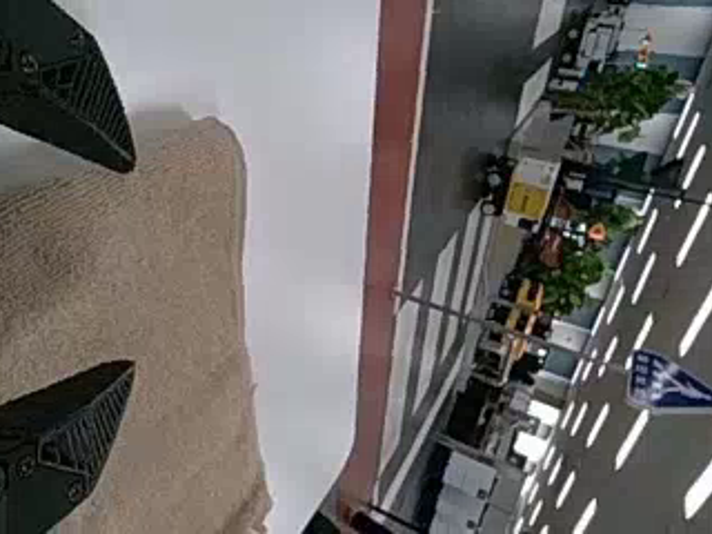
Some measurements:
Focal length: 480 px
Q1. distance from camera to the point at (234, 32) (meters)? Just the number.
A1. 0.273

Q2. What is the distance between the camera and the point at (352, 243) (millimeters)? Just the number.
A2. 515

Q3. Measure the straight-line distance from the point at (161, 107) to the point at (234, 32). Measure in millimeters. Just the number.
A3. 70

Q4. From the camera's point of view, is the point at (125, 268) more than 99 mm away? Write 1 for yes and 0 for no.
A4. 1

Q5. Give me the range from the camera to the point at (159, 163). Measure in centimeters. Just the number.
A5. 23.9

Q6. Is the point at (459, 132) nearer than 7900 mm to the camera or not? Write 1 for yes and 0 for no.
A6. 1

